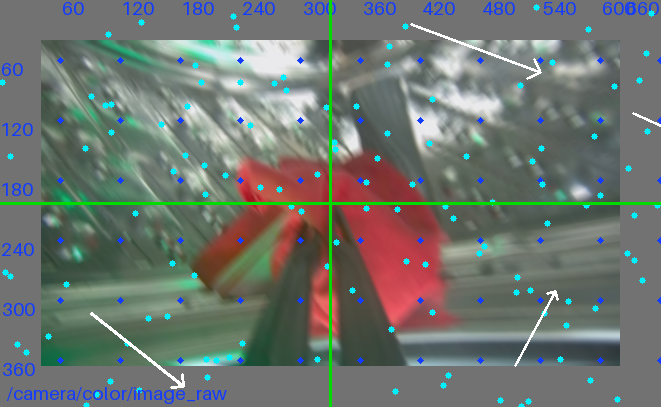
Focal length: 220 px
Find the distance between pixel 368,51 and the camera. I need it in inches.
Roughly 10.9 in.

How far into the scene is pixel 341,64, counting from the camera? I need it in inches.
Roughly 11.3 in.

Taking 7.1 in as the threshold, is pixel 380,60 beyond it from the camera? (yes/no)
Yes.

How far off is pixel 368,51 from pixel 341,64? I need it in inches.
Roughly 1.4 in.

